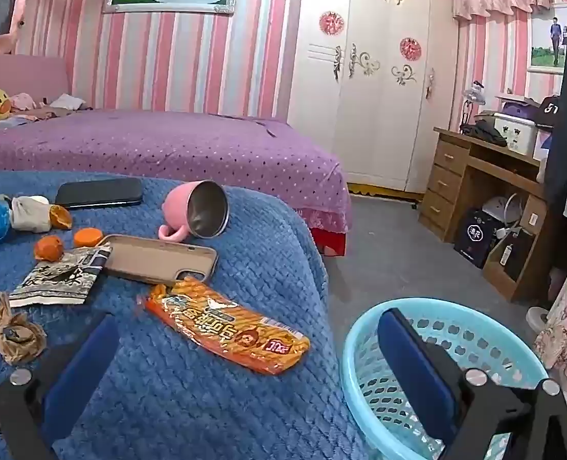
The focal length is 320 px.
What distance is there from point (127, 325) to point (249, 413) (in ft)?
0.43

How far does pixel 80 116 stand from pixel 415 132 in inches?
109.63

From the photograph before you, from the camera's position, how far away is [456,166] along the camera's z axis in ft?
6.23

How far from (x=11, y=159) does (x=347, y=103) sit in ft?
7.78

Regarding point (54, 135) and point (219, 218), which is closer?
point (219, 218)

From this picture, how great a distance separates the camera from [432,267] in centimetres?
162.5

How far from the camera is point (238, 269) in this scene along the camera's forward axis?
0.36 meters

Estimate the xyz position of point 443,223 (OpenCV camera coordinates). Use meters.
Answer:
(1.140, -0.038, 2.041)

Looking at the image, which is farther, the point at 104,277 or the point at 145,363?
the point at 104,277

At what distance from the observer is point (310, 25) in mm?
2120

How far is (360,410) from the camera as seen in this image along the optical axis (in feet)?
0.67

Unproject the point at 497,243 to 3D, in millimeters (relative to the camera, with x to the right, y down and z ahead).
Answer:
(1321, 95, 1607)

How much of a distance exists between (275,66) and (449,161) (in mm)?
1844

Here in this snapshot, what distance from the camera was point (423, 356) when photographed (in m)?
0.08

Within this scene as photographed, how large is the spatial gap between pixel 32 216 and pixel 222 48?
9.373 feet

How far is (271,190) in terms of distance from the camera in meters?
1.15

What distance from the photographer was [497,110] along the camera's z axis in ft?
6.29

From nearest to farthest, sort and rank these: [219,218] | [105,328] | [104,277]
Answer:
[105,328]
[104,277]
[219,218]

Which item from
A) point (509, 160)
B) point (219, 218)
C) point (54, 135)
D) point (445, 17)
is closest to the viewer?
point (219, 218)

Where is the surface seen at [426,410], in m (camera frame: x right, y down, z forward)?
(0.041, 0.050, 0.071)

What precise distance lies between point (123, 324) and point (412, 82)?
2895 mm

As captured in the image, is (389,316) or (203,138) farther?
(203,138)

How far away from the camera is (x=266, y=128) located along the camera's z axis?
1942 mm
